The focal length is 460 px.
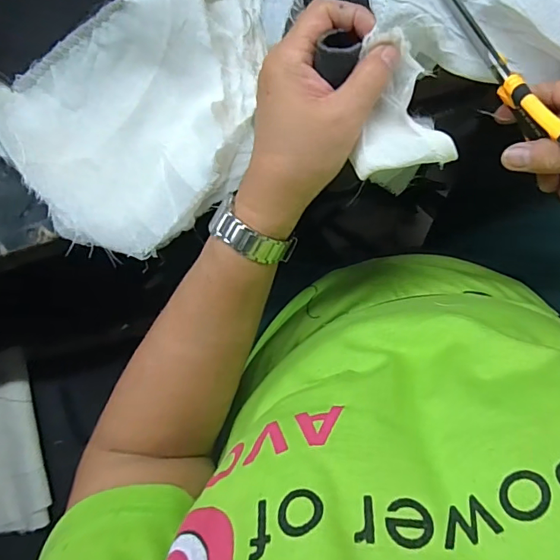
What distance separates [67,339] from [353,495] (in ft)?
1.689

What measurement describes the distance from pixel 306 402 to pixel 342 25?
21.4cm

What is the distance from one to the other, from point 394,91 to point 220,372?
211 millimetres

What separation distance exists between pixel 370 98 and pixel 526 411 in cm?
17.6

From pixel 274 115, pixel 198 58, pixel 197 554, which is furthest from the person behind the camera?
pixel 198 58

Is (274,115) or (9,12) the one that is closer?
(274,115)

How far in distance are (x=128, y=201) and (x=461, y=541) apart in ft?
0.931

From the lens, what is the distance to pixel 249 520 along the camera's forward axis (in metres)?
0.221

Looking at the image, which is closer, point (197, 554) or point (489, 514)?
point (489, 514)

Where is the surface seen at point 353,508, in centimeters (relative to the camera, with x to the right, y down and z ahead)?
(3.3, 9.5, 21.2)

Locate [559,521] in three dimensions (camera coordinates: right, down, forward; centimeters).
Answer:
(10.6, 8.9, 18.1)

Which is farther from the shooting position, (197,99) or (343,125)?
(197,99)

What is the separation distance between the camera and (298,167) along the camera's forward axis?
24.8cm

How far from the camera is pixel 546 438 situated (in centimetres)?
20.2

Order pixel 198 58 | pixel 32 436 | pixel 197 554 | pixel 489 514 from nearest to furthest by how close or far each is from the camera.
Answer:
pixel 489 514
pixel 197 554
pixel 198 58
pixel 32 436

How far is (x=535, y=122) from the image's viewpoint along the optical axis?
0.259 metres

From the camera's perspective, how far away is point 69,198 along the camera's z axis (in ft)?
1.149

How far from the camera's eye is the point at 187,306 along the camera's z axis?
30.4cm

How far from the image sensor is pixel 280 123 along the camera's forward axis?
0.249 m

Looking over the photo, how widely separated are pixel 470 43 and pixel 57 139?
30.5 cm

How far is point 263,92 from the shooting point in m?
0.257

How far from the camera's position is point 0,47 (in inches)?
12.55

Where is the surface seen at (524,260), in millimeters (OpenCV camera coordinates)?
(266, -24, 480)
